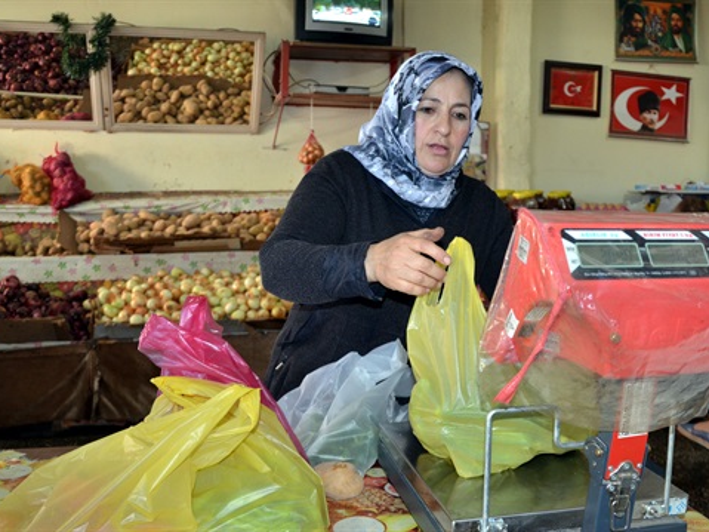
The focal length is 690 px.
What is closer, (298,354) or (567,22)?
(298,354)

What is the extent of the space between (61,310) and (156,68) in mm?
1606

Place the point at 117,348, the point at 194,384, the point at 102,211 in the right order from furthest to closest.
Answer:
the point at 102,211 → the point at 117,348 → the point at 194,384

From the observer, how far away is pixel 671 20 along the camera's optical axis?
5.55 metres

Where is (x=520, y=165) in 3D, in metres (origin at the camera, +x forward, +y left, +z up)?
(5.11, -1.24, 0.75)

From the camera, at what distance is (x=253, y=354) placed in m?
3.88

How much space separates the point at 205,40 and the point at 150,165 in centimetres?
96

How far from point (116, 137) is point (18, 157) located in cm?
63

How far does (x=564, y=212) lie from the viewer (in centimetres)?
79

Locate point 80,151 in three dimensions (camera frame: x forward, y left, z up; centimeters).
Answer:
(473, 184, 77)

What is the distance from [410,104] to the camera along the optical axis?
169 centimetres

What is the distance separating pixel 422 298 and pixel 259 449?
367 millimetres

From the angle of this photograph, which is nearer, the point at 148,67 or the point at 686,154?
the point at 148,67

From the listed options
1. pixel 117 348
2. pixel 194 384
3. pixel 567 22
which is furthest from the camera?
pixel 567 22

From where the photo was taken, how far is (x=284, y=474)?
1.02 metres

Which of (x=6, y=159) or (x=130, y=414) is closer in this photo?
(x=130, y=414)

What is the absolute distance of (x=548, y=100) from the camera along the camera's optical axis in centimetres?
543

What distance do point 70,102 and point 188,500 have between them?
4.10 meters

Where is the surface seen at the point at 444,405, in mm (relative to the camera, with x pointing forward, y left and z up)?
(1120, -148, -227)

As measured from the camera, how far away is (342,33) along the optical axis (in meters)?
4.53

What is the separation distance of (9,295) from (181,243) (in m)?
1.00

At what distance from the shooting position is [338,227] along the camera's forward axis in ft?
5.34

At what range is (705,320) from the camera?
0.70 meters
